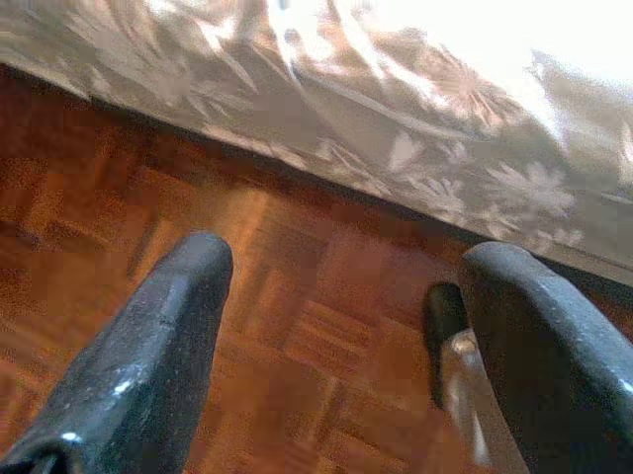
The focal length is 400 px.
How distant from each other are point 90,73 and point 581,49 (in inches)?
21.05

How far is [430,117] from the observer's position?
330 millimetres

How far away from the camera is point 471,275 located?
0.324ft

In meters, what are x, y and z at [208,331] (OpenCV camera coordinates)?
(-0.022, 0.019, 0.080)

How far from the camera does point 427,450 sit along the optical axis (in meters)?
0.653

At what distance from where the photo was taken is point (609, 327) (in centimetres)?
6.3

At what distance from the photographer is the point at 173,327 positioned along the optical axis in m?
0.063

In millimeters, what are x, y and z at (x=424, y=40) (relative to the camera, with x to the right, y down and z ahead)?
(80, -144, 293)

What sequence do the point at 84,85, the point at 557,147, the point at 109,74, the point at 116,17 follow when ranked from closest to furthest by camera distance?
the point at 557,147
the point at 116,17
the point at 109,74
the point at 84,85

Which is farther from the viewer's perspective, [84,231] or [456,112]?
[84,231]

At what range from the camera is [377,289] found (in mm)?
680

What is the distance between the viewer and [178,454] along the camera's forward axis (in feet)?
0.218

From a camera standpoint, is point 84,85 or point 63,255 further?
point 63,255

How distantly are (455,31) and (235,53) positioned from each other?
7.12 inches

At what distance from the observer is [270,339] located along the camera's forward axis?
69.6 centimetres

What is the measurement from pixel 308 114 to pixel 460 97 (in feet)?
0.478

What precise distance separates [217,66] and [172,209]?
0.433 metres

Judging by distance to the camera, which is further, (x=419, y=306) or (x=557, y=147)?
(x=419, y=306)

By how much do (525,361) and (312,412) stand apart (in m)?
0.668

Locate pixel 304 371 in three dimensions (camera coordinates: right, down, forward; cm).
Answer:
(-2.2, 23.3, 68.5)

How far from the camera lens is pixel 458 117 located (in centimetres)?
32.0

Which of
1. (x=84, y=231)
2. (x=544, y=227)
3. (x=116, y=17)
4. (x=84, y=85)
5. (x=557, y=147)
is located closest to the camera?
(x=557, y=147)

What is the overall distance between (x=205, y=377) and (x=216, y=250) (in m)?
0.028
